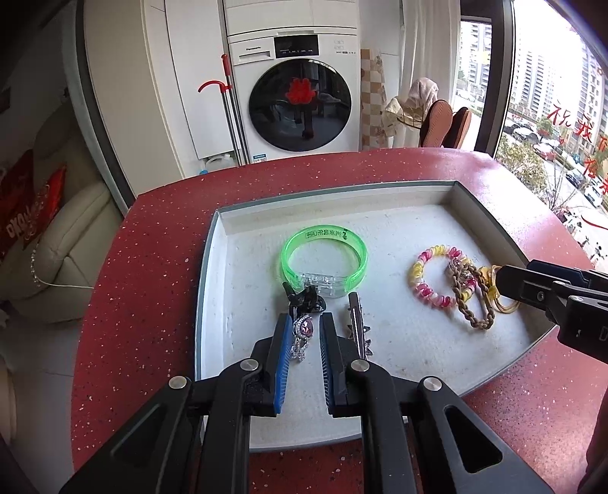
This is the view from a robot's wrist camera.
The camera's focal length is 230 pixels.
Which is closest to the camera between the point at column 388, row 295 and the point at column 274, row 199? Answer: the point at column 388, row 295
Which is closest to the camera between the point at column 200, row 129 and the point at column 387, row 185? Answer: the point at column 387, row 185
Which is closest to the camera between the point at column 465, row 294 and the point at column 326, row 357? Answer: the point at column 326, row 357
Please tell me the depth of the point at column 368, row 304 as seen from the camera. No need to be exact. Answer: about 18 centimeters
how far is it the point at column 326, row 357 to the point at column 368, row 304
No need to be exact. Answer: about 10 centimeters
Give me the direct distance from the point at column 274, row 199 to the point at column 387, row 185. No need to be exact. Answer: about 12 centimeters
